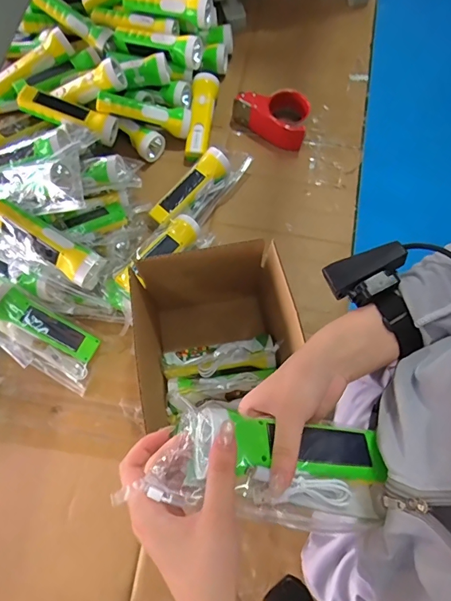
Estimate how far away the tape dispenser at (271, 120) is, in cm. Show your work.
Endpoints: (232, 113), (310, 113)
Actual size: about 14.9 cm
Size in pixels = 310 - 232 = 78 px
Focal length: about 410 px
Distance from the camera = focal length * actual size / size in pixels = 410 * 14.9 / 78 = 78.3 cm
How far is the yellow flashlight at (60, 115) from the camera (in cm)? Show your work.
Endpoints: (17, 94), (117, 134)
Actual size: about 19.3 cm
Size in pixels = sqrt((117 - 17)^2 + (134 - 94)^2) = 108 px
Distance from the camera = focal length * actual size / size in pixels = 410 * 19.3 / 108 = 73.3 cm
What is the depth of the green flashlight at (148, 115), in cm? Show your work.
Endpoints: (96, 101), (190, 124)
Actual size: about 17.8 cm
Size in pixels = sqrt((190 - 96)^2 + (124 - 101)^2) = 97 px
Distance from the camera = focal length * actual size / size in pixels = 410 * 17.8 / 97 = 75.2 cm
